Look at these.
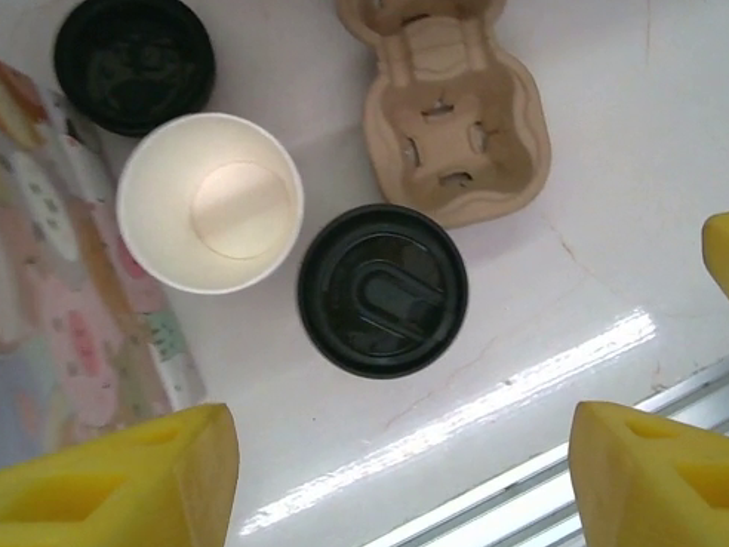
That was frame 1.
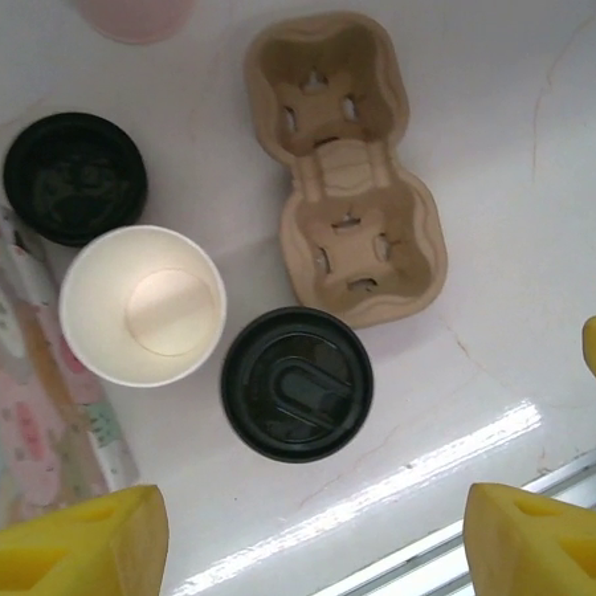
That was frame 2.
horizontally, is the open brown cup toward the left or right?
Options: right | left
left
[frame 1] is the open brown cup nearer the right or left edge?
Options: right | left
left
